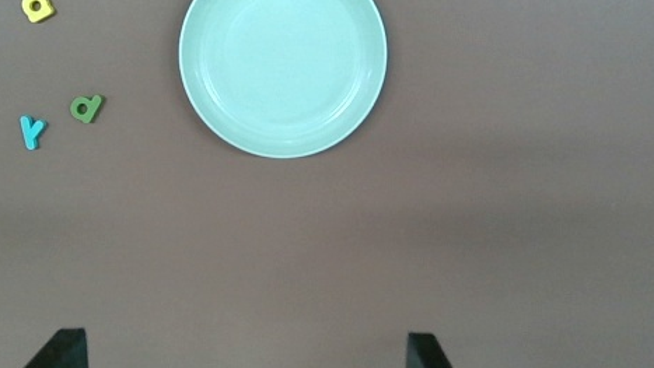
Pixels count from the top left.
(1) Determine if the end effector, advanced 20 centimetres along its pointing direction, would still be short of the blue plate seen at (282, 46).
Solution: Yes
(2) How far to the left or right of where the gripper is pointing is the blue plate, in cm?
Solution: Right by 0.9 centimetres
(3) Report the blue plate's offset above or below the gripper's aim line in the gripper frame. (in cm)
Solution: Up by 11.5 centimetres
